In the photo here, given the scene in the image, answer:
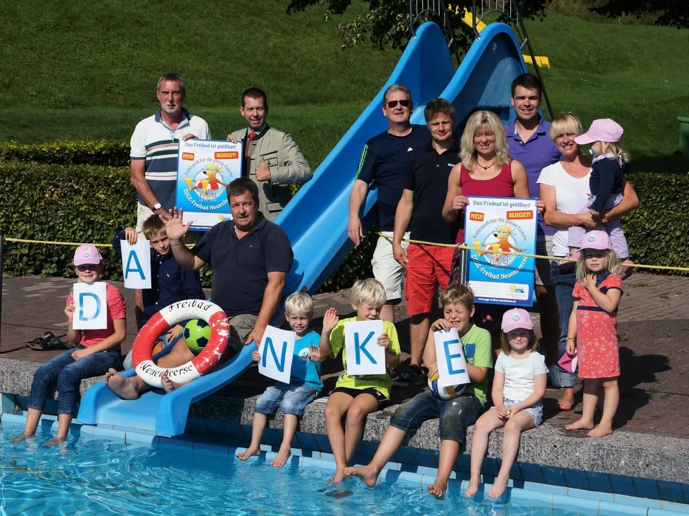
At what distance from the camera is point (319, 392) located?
6420mm

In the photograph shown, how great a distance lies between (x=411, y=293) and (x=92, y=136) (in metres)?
20.1

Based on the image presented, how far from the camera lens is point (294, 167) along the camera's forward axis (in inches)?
288

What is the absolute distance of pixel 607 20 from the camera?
52998 mm

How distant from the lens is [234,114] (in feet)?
96.6

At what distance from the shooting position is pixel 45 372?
6876 mm

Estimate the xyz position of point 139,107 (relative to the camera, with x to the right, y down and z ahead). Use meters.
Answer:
(-6.76, -4.97, 32.02)

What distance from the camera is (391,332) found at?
6.11 metres

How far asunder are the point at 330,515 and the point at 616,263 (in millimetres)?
2193

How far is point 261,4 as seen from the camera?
44.7 metres

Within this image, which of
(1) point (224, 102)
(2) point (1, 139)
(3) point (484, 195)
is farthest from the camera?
(1) point (224, 102)

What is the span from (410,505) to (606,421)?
122cm

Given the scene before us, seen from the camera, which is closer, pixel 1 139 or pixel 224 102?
pixel 1 139

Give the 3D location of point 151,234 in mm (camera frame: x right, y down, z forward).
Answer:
(-1391, -171, 6997)

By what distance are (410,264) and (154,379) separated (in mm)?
1890

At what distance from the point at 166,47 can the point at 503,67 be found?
31743 mm

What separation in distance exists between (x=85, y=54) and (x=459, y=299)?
3354 cm

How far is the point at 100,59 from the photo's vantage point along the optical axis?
36374mm

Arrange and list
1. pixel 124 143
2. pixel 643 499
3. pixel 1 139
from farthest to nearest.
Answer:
pixel 1 139 → pixel 124 143 → pixel 643 499

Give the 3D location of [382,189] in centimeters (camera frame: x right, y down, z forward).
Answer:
(27, -49, 703)

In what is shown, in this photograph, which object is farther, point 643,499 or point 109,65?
point 109,65

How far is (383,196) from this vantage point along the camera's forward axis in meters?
7.02
